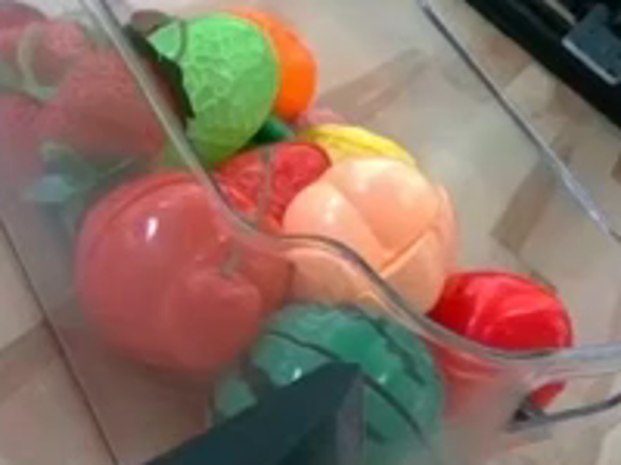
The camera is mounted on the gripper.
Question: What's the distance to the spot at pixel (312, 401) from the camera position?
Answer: Approximately 0.097 m

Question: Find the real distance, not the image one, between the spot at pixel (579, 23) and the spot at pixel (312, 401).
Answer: Approximately 0.606 m

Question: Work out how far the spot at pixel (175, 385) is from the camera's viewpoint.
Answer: Approximately 0.261 m

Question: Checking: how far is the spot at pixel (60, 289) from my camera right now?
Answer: Approximately 0.266 m

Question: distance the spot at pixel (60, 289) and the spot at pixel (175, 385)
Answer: Approximately 0.037 m

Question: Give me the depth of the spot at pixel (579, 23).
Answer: Approximately 0.654 m

